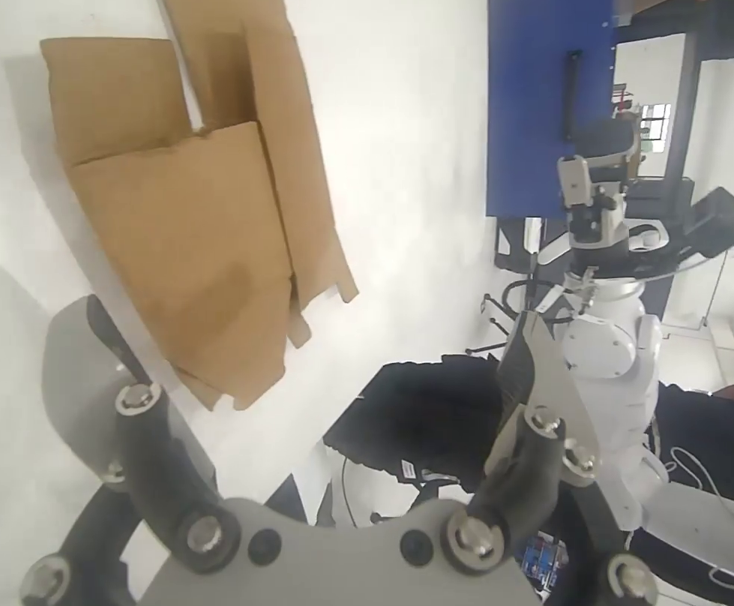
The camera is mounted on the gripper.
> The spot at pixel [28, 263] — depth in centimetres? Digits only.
12.1
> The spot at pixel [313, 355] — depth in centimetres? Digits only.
27.3
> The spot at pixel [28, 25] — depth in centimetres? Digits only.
10.8
